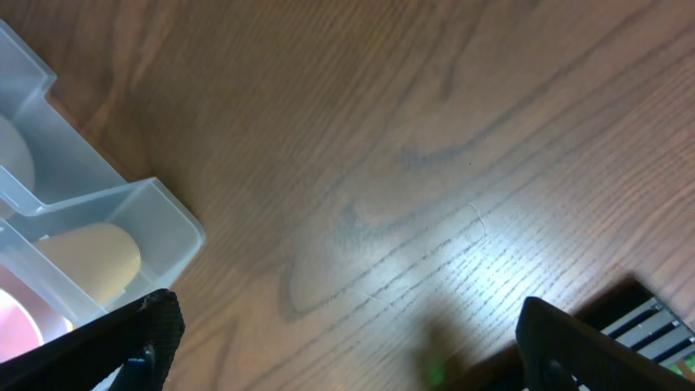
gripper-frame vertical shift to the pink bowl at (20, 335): 89 millimetres down.
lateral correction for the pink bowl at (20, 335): 190 millimetres to the left.
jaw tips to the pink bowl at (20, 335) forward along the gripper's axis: 79 millimetres.
